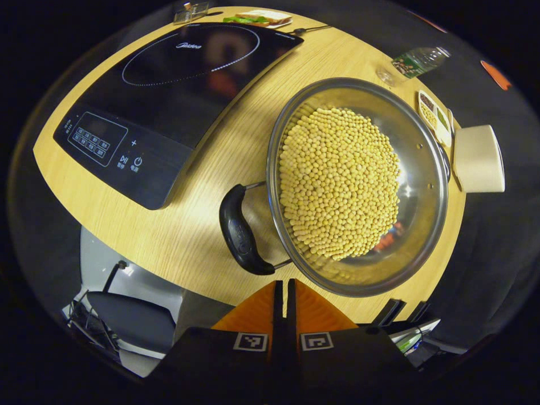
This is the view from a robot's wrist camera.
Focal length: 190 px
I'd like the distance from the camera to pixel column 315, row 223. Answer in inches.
7.4 in

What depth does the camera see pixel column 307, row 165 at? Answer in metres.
0.190 m

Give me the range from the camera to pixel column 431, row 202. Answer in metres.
0.182 m

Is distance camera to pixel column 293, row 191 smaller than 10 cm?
no

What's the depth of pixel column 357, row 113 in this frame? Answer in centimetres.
19.8 cm

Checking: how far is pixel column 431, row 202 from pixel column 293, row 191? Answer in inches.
8.2 in

